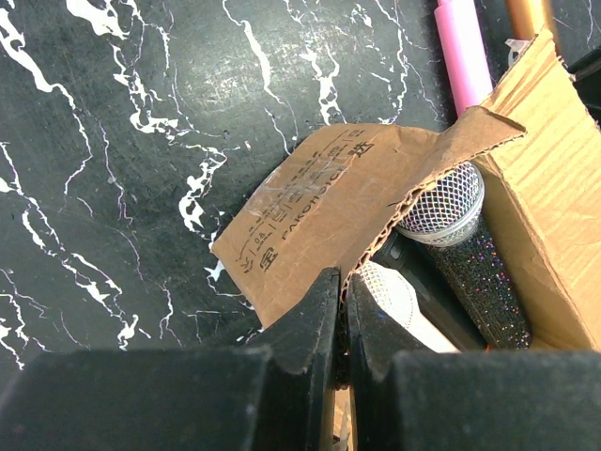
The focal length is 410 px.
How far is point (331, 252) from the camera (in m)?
0.156
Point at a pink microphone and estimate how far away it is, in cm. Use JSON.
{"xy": [467, 66], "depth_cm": 33.4}
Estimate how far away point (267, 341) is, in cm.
8.2
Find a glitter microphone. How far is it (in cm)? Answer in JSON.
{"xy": [444, 223], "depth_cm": 19.9}
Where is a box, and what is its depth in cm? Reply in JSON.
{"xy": [323, 210], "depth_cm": 17.9}
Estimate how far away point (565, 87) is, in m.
0.211
